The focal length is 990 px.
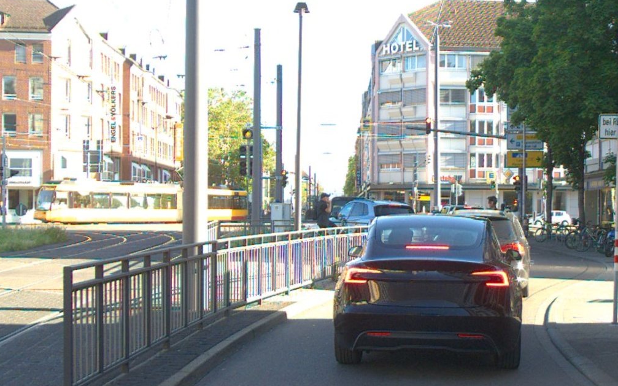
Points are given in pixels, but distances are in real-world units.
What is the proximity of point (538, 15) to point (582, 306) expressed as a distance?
2548cm

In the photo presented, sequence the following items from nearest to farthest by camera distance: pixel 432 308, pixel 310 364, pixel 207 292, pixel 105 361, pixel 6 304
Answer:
pixel 105 361, pixel 432 308, pixel 310 364, pixel 207 292, pixel 6 304

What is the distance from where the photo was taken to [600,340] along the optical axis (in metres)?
11.2

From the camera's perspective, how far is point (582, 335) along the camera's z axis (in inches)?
460

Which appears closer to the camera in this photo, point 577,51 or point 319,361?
point 319,361

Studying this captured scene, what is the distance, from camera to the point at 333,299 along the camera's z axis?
15.9 m

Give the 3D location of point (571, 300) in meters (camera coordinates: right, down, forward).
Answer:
(4.33, 1.69, 16.06)

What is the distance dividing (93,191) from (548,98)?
5289cm

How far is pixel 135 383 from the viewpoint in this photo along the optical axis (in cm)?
803

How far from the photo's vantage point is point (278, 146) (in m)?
37.5

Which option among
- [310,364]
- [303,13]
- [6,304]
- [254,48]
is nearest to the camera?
[310,364]

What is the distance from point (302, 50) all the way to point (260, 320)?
5.97 metres

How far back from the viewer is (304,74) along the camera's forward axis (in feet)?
55.0

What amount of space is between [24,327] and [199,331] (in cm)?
221

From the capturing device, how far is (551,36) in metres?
35.0

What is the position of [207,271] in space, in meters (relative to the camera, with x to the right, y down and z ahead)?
(-1.15, 0.86, 11.46)

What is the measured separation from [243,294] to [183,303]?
2882 mm

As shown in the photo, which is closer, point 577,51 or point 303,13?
point 303,13

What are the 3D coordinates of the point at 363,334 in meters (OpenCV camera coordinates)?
(0.50, 1.23, 8.99)

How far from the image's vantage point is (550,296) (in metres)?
16.5

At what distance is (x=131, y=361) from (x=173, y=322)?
5.46ft

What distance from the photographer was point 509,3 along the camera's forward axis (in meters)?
47.0

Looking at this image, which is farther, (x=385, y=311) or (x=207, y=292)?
(x=207, y=292)
